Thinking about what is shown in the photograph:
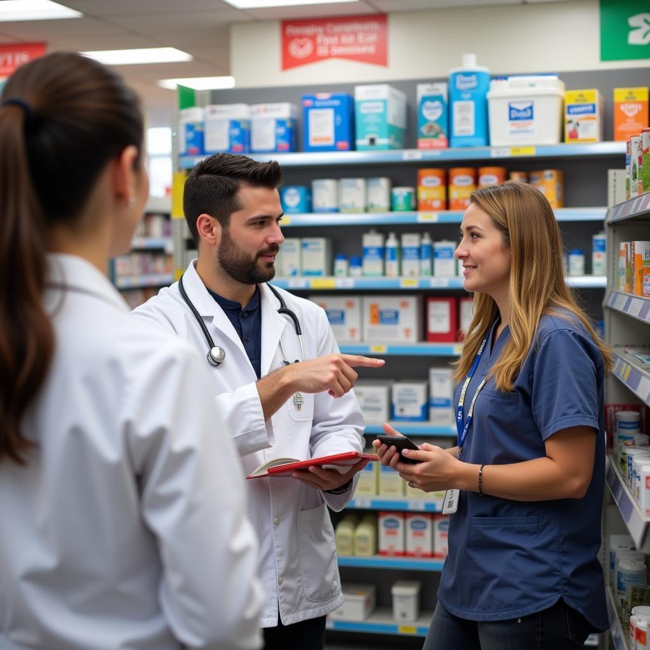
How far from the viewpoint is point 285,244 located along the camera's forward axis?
15.0 ft

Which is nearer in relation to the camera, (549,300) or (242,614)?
(242,614)

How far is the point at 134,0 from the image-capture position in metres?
5.54

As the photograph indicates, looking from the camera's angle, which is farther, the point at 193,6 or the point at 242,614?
the point at 193,6

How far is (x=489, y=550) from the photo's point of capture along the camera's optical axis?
6.84 feet

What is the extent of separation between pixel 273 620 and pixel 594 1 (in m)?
4.93

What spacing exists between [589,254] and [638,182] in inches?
80.1

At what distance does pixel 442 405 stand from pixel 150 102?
7.62 metres

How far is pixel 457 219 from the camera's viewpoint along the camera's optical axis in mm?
4125

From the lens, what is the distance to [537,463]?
199 centimetres

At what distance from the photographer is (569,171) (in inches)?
176

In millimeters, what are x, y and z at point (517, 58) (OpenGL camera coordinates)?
(1370, 1894, -5660)

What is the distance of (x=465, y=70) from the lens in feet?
13.9

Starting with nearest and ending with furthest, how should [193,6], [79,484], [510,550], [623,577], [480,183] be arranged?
[79,484] < [510,550] < [623,577] < [480,183] < [193,6]

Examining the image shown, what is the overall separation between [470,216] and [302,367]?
0.68m

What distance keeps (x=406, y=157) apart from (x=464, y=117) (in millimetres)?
367

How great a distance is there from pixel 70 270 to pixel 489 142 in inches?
140

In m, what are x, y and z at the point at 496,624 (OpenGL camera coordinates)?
(0.44, -0.76, -2.02)

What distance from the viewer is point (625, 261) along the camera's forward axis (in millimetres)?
2832

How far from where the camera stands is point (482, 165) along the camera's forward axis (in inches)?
183

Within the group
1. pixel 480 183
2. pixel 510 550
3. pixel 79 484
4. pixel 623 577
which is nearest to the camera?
pixel 79 484

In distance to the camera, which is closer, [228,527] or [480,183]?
[228,527]

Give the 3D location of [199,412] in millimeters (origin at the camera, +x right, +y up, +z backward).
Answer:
(-160, -113, -1019)
